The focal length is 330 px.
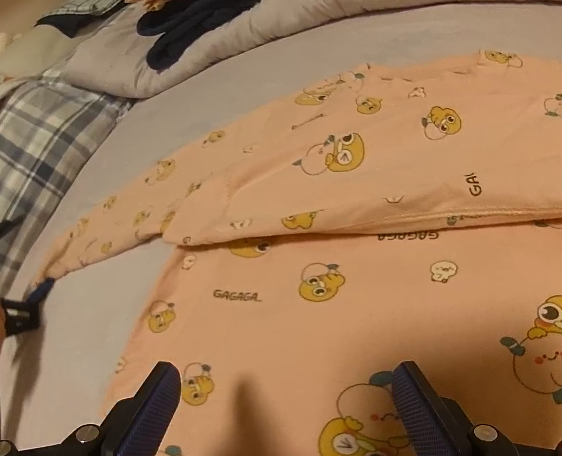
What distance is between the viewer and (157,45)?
0.562 meters

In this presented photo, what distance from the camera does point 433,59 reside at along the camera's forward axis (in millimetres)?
257

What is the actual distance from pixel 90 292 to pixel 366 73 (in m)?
0.339

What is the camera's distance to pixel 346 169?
0.205 metres

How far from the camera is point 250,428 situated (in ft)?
0.429

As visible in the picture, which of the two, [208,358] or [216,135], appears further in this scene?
[216,135]

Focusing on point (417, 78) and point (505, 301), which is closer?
point (505, 301)

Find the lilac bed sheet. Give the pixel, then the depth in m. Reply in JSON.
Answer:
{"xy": [269, 54], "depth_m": 0.464}

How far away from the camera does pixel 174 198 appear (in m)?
0.313

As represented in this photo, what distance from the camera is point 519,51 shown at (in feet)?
0.707

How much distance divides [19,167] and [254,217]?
624 millimetres

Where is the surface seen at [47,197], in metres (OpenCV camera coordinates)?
(-0.478, -0.081, 0.568)

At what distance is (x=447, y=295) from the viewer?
0.127 metres

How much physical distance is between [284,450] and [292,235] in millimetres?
117

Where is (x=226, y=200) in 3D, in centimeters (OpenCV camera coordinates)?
(-3.9, -2.0, 23.8)

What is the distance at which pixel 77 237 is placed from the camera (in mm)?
407

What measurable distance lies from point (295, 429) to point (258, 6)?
22.95 inches

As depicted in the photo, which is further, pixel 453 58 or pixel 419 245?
pixel 453 58
